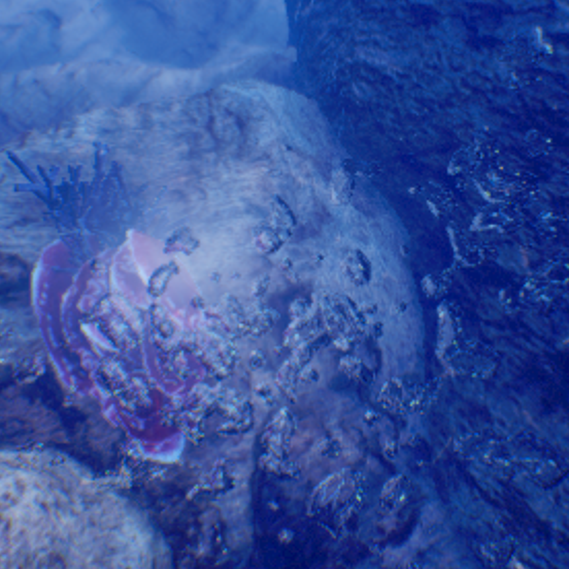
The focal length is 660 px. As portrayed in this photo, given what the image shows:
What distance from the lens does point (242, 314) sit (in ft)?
16.7

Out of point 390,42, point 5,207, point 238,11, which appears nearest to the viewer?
point 5,207

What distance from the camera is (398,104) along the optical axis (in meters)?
5.65

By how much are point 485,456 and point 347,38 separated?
3.90 meters

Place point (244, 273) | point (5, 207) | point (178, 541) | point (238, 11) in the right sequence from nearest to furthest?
point (178, 541)
point (5, 207)
point (244, 273)
point (238, 11)

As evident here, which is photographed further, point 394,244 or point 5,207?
point 394,244

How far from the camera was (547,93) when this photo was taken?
4.86 metres

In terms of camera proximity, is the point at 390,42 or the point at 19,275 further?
the point at 390,42

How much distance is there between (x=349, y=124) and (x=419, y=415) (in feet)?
8.82

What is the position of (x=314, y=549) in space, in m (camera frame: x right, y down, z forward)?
(0.25, 1.75, 4.84)

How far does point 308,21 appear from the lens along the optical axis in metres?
7.05

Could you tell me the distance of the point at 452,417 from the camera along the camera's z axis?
5253mm

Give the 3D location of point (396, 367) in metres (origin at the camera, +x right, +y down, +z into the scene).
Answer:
(0.96, 0.65, 5.53)

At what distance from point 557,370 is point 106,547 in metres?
3.24

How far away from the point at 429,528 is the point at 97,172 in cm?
346

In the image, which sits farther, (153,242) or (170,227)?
(170,227)

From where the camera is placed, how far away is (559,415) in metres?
4.76

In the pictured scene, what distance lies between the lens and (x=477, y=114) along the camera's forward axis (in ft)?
17.0

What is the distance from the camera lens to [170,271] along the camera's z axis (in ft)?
14.0

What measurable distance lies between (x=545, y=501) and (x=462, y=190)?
7.97 feet

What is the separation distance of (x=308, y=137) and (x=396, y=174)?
899 mm

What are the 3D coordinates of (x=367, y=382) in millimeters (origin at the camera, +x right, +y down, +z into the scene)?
(708, 749, 5464)

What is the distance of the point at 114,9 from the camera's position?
1008 centimetres
